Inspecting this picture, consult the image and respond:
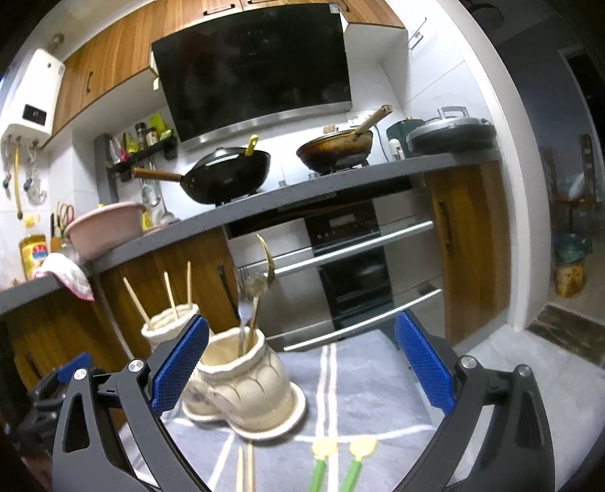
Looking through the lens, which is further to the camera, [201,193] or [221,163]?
[201,193]

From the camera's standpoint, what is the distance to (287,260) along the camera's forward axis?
58.8cm

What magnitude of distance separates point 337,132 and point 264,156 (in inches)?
10.75

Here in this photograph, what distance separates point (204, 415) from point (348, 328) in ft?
1.47

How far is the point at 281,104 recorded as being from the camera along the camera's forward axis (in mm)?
977

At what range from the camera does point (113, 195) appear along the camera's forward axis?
94.4 centimetres

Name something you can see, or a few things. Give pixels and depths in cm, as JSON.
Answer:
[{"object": "holder", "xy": [242, 382], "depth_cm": 18.5}]

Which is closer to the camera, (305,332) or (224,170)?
(305,332)

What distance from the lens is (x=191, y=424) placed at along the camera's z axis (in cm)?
23.3

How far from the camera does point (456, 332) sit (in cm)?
70.7

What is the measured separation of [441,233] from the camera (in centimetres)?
63.3

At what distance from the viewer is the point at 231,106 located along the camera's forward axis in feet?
3.02

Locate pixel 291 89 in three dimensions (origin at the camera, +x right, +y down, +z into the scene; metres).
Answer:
(-0.057, -0.772, 0.934)

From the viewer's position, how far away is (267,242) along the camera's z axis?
0.58 metres

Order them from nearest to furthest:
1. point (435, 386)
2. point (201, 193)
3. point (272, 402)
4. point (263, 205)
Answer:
1. point (435, 386)
2. point (272, 402)
3. point (263, 205)
4. point (201, 193)

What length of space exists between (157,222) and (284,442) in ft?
3.83

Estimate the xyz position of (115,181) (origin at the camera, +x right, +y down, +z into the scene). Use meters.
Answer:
(-1.064, -0.388, 0.961)

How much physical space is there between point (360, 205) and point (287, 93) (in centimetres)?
76.1
